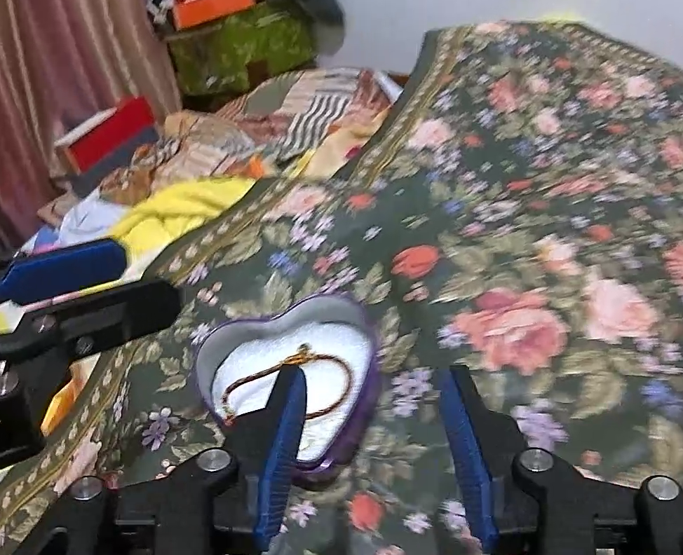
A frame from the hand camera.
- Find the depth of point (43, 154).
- 52.3 in
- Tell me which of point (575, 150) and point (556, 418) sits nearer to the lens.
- point (556, 418)
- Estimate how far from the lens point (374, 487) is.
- 7.9 in
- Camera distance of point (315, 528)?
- 7.3 in
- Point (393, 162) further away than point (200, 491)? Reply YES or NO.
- YES
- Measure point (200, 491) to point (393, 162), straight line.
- 18.5 in
